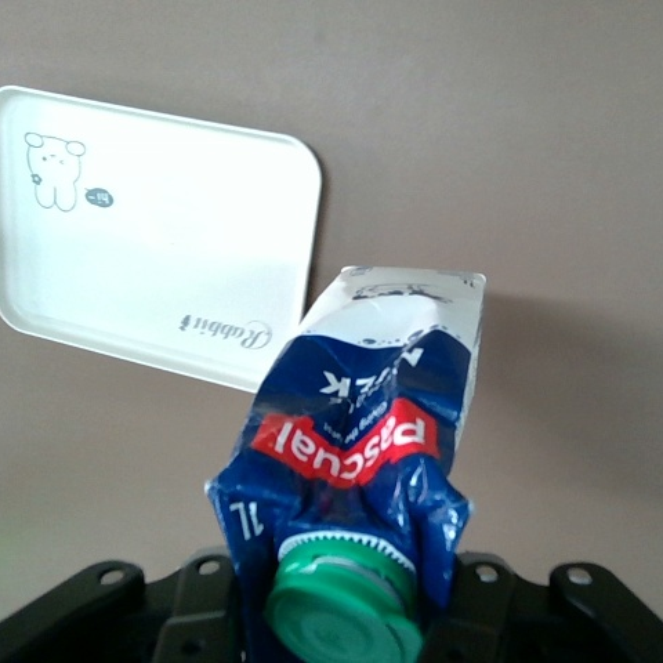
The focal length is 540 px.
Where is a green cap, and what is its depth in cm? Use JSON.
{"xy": [339, 607], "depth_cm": 10.4}
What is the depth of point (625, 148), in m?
0.38
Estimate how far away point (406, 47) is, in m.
0.39
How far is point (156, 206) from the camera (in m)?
0.46
